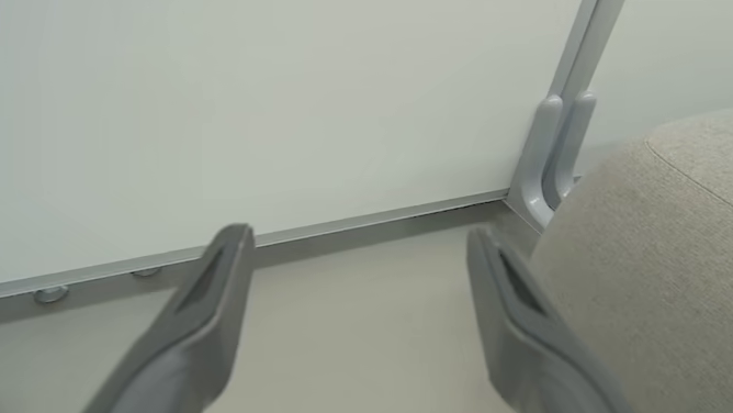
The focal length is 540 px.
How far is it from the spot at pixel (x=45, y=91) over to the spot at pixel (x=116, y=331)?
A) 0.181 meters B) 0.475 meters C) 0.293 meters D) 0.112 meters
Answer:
C)
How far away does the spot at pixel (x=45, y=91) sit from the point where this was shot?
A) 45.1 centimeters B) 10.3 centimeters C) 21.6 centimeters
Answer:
A)
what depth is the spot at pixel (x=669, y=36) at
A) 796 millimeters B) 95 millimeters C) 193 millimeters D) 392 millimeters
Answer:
A)
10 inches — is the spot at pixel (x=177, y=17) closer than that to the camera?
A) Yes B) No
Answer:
B)
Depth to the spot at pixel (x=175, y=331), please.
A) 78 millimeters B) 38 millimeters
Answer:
A)
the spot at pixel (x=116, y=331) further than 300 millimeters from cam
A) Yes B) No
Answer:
A)
